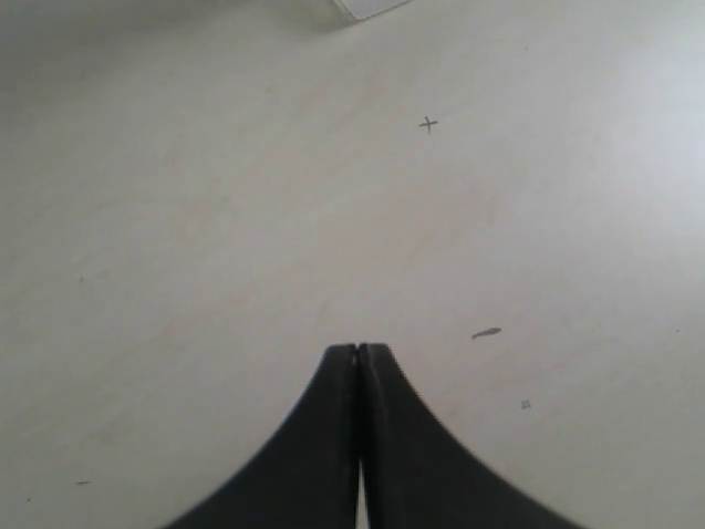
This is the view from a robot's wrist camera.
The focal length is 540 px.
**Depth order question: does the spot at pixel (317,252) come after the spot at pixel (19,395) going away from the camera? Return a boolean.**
True

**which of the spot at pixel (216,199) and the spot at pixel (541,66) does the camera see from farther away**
The spot at pixel (541,66).

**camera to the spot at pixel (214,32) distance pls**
10.5 inches.

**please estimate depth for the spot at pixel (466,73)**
11.4 inches.

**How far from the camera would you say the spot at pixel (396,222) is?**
9.9 inches.

